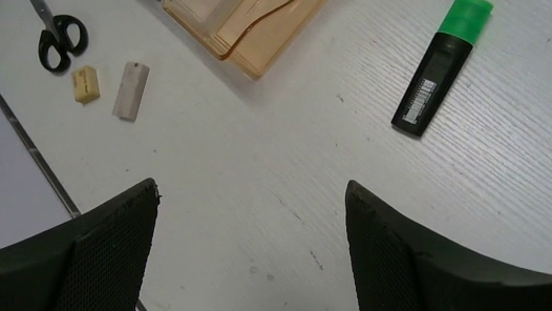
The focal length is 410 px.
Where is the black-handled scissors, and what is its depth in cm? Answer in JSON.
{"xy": [54, 37], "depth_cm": 45.1}
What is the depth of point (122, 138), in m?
0.399
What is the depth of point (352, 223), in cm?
13.5
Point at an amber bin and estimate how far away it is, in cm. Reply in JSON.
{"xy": [245, 0], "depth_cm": 37.1}
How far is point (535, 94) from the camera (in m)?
0.273
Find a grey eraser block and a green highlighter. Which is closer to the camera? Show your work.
Grey eraser block: at (126, 106), depth ≈ 39.0 cm
Green highlighter: at (450, 47), depth ≈ 28.3 cm
Depths: 28.3 < 39.0
Closer to the camera: green highlighter
